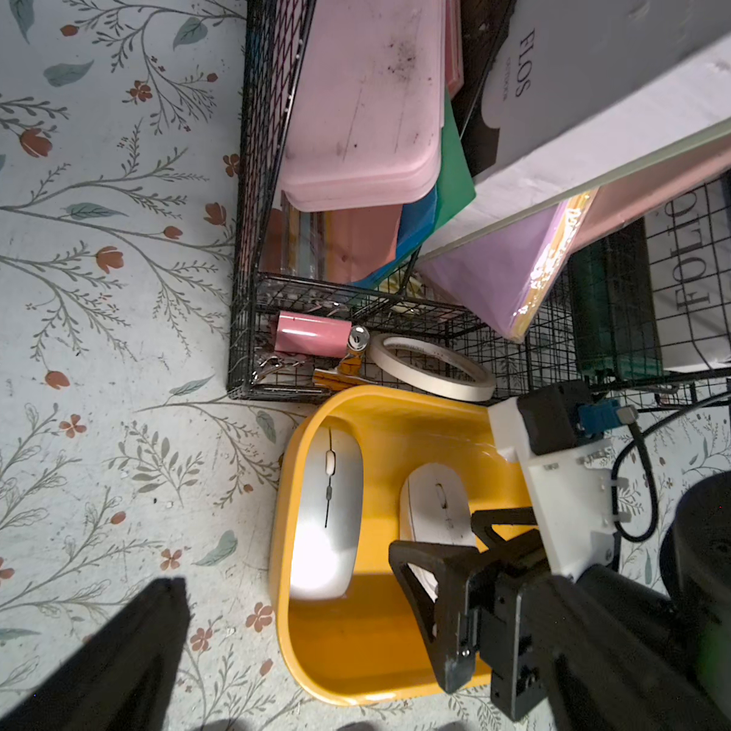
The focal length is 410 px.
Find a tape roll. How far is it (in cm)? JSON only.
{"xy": [477, 389], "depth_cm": 26.1}
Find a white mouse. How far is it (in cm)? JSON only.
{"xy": [327, 513], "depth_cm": 26.3}
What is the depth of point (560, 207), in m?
0.205
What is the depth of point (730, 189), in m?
0.191
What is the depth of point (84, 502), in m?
0.234
